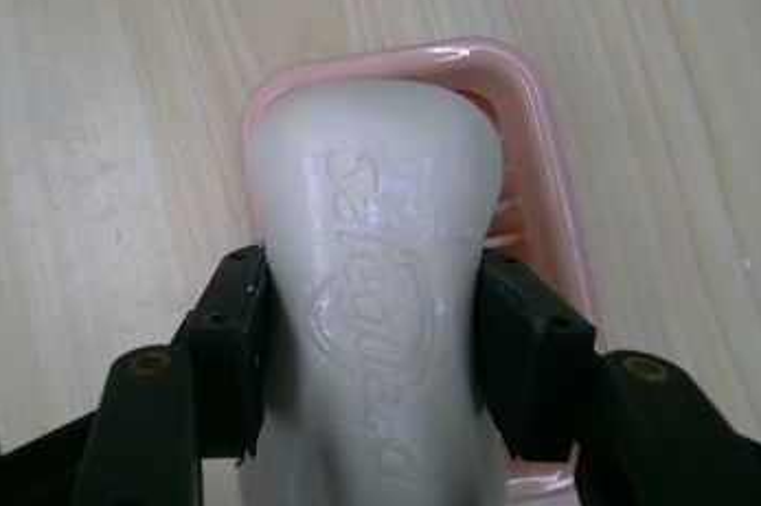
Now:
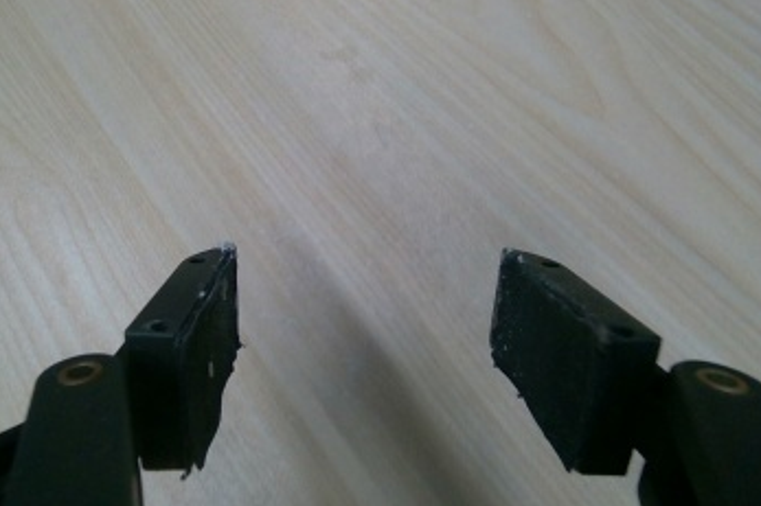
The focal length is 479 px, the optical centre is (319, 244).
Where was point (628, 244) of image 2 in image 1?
out of view
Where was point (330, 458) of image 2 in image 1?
out of view
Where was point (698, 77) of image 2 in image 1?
out of view
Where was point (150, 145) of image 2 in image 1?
out of view
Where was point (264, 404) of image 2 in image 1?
out of view
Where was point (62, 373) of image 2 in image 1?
on the gripper
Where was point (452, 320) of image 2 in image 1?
out of view
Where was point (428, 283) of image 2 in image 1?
out of view
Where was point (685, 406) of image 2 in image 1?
on the gripper
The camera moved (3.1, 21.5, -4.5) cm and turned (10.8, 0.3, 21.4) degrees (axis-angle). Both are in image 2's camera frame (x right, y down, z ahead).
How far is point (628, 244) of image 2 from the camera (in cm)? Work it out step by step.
Same point in image 1: out of view, so can't triangulate
Depth ≈ 14.1 cm
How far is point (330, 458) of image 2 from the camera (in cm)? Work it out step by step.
Same point in image 1: out of view, so can't triangulate
Depth ≈ 13.0 cm
